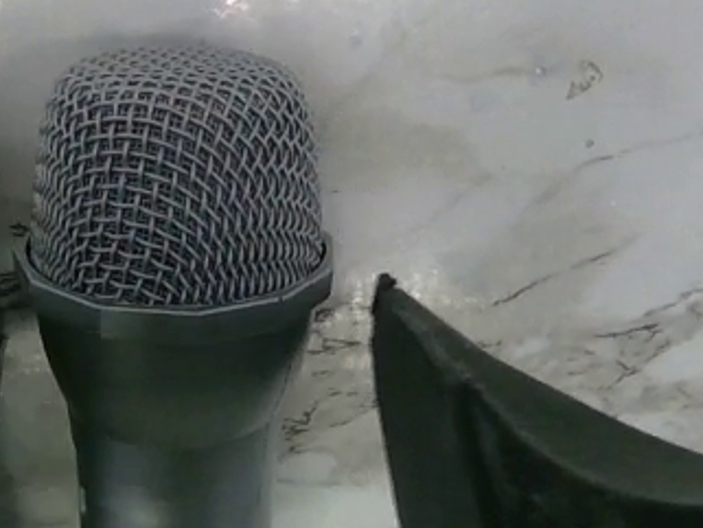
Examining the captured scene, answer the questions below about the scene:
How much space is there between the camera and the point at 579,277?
0.604ft

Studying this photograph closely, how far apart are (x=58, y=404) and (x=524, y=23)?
11.6 cm

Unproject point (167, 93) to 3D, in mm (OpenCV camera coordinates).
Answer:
(-26, -25, 120)

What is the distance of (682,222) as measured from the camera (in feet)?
0.608

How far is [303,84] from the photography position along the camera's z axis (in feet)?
0.514

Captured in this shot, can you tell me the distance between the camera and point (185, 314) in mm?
118

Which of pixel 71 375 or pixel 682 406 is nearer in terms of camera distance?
pixel 71 375

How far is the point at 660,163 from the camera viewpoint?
0.180 metres

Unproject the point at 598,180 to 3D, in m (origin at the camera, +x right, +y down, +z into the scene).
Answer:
(0.048, -0.017, 0.178)

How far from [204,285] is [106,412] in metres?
0.027

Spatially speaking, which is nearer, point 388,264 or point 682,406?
point 388,264

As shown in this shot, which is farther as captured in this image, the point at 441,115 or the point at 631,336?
the point at 631,336

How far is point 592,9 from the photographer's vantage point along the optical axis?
16.5 centimetres

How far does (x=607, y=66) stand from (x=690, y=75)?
17 millimetres

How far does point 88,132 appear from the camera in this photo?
0.121 meters

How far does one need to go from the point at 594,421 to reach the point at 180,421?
0.201ft

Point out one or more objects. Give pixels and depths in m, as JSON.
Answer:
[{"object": "microphone", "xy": [174, 215], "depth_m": 0.118}]

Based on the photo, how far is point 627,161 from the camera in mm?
178
